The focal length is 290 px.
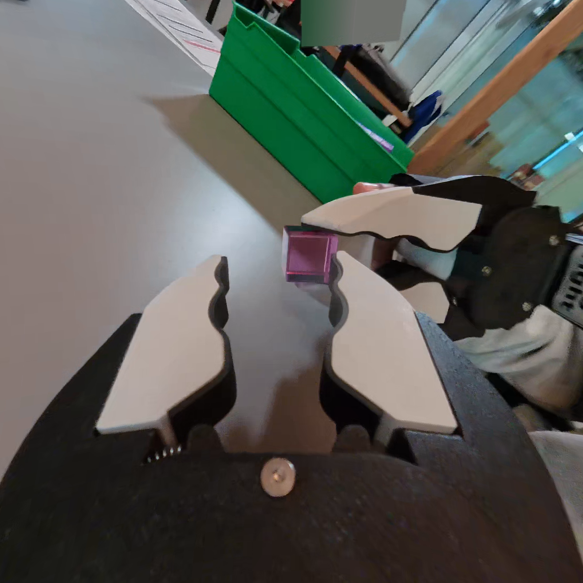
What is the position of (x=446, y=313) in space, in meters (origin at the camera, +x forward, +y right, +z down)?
(0.177, 0.091, 0.012)

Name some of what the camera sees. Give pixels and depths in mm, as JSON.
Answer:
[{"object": "green bin", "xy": [296, 105], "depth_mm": 343}, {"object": "purple cube", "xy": [308, 258], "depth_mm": 149}]

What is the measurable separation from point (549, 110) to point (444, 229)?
639.3 cm

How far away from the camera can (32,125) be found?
0.184 m

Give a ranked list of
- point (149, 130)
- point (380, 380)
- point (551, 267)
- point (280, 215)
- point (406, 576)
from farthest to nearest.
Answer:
point (280, 215)
point (149, 130)
point (551, 267)
point (380, 380)
point (406, 576)

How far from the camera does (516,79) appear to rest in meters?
2.125

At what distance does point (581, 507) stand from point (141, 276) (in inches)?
13.54

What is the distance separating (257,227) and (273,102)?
0.191 meters

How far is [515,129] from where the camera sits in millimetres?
4626

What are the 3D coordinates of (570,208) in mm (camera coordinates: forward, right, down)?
(3342, 3116, -951)

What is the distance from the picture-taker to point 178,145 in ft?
0.895

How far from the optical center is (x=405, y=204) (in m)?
0.145

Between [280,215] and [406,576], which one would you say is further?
[280,215]

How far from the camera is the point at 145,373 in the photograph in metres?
0.073

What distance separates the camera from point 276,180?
14.04 inches

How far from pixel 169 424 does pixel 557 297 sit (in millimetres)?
213

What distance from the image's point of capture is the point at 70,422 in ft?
0.204

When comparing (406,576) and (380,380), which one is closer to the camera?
(406,576)
